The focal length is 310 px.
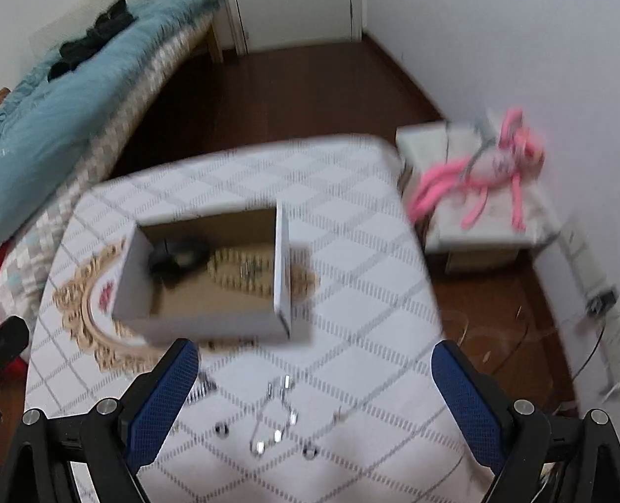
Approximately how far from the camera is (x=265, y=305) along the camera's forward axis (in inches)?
12.57

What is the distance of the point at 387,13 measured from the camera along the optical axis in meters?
1.309

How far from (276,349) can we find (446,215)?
1.781ft

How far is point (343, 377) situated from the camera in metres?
0.273

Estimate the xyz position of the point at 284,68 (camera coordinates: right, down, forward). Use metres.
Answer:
(-0.158, -1.119, 1.616)

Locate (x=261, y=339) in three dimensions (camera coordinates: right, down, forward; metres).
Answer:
(-0.049, 0.090, 0.300)

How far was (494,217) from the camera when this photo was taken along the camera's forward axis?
0.658 meters

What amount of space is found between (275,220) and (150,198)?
25.1 cm

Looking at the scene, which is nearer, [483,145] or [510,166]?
[510,166]

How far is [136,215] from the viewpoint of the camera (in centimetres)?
41.9

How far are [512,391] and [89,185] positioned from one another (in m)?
1.115

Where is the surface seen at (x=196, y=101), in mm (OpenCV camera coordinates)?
(-635, -845, 1481)

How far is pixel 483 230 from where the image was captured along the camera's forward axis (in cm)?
63.4

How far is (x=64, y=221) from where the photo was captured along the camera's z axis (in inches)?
18.05

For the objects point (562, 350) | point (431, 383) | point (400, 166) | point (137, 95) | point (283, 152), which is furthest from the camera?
point (137, 95)

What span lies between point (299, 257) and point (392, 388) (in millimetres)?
176

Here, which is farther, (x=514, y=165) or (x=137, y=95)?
(x=137, y=95)

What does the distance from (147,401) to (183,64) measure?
245.5 cm

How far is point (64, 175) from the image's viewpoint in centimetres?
48.0

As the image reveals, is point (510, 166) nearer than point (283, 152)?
No

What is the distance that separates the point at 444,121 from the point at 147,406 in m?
1.320

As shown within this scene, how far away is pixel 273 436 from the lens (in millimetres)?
246

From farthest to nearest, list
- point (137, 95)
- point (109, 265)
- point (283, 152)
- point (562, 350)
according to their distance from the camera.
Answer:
point (137, 95) > point (562, 350) > point (283, 152) > point (109, 265)
